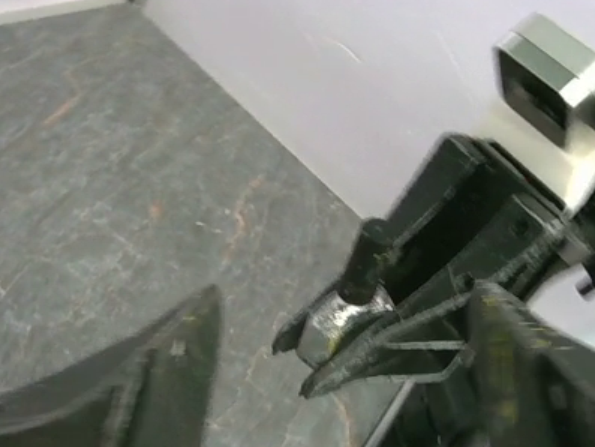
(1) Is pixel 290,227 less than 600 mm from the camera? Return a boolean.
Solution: false
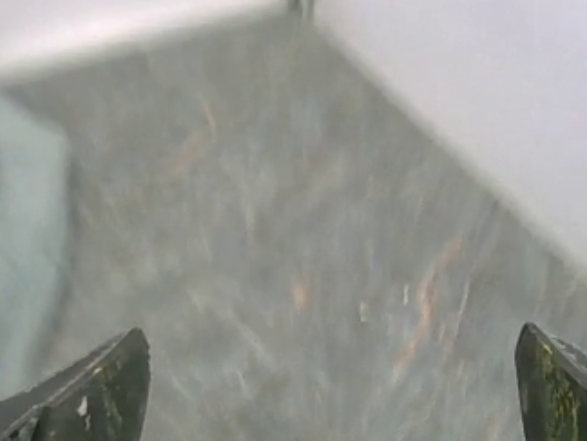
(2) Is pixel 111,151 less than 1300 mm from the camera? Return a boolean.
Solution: true
